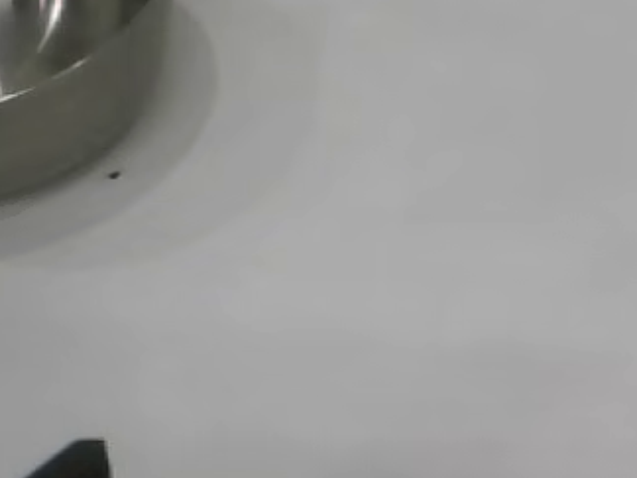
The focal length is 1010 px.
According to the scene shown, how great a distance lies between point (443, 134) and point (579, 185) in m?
0.07

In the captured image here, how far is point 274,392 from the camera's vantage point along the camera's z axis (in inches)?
14.27

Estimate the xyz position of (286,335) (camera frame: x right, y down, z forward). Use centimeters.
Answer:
(-1.2, 3.6, 37.8)

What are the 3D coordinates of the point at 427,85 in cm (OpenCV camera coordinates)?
(5.0, -7.1, 46.3)

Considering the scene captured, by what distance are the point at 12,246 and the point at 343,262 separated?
0.431 ft

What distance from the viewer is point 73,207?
428mm

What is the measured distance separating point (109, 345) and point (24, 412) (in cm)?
3.7

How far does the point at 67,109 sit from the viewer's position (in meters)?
0.39

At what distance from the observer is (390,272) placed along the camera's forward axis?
0.39 metres

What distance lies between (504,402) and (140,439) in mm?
127

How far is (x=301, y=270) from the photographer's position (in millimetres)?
397

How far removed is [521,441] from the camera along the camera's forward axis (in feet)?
1.12

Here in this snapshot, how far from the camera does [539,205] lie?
40.9 cm

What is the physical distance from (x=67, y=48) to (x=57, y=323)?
152 mm

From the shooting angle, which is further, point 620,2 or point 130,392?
point 620,2

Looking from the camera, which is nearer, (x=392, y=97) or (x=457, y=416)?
(x=457, y=416)

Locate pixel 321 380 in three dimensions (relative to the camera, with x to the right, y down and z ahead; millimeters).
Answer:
(1, 51, 364)

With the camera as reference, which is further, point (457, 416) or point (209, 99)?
point (209, 99)

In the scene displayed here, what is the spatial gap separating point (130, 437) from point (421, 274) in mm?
123

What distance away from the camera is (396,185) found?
423 millimetres

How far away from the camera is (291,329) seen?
38.0cm
